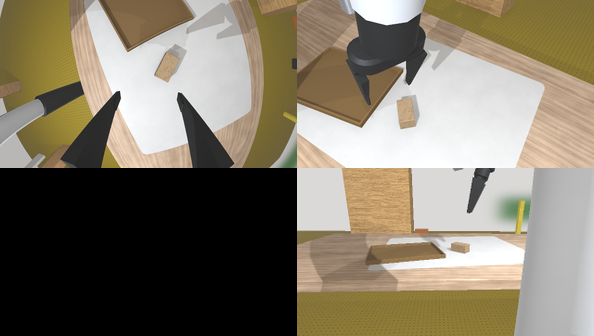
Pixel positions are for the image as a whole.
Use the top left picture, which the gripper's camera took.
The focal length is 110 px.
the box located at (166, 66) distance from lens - 0.239 meters
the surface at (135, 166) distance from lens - 0.344 meters
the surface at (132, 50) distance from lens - 0.263 meters
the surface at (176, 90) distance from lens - 0.279 meters
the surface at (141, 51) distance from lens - 0.263 meters
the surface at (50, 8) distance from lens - 0.783 meters
